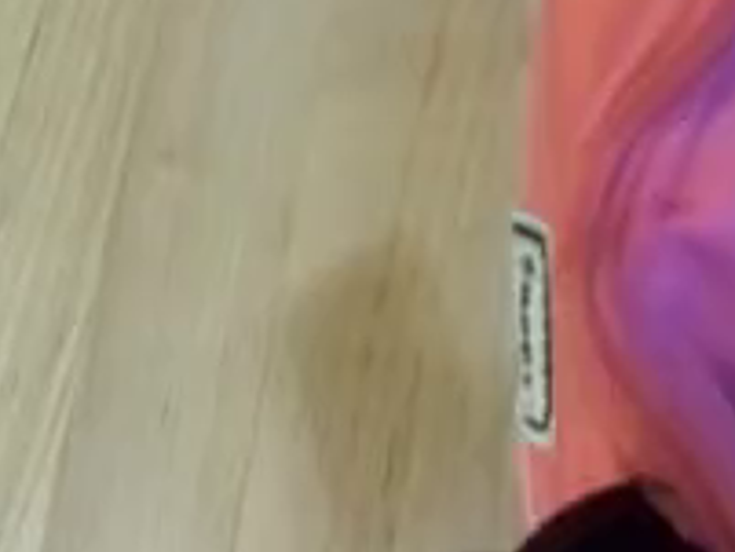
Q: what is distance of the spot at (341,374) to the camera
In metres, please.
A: 0.287
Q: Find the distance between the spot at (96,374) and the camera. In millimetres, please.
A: 305
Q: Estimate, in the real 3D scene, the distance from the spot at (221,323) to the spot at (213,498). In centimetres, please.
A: 4.0
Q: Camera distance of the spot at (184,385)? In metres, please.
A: 0.297
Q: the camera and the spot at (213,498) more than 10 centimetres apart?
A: yes
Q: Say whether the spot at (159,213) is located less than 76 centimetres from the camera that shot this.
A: yes
